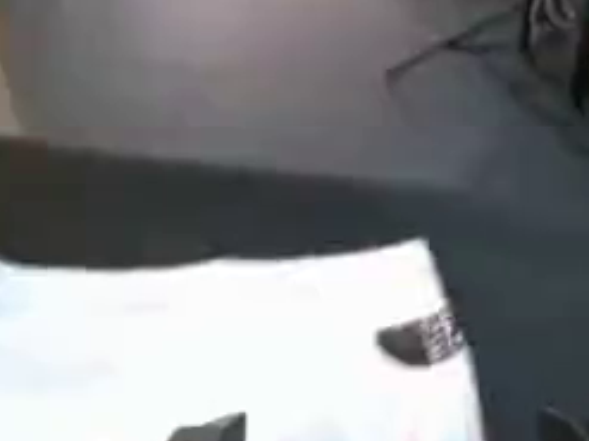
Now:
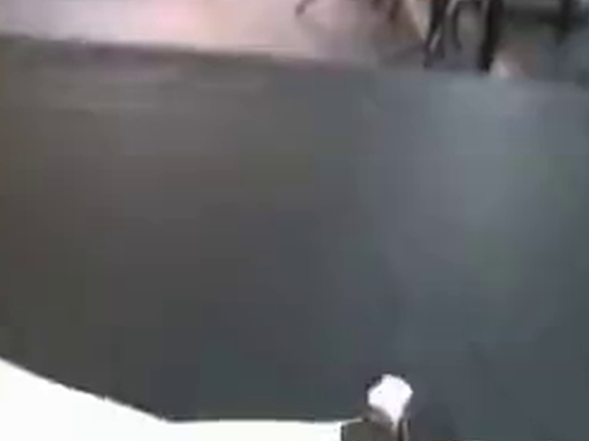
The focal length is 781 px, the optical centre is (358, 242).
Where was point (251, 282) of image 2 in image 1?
out of view
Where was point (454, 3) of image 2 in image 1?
out of view
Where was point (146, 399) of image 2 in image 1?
out of view
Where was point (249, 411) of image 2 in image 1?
out of view
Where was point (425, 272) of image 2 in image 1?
out of view
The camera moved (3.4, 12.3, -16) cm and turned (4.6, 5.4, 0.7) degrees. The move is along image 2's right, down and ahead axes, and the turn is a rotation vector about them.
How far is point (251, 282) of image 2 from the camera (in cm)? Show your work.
In image 1: out of view, so can't triangulate
Depth: about 29.9 cm
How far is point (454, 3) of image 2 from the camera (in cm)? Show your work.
In image 1: out of view, so can't triangulate
Depth: about 254.3 cm
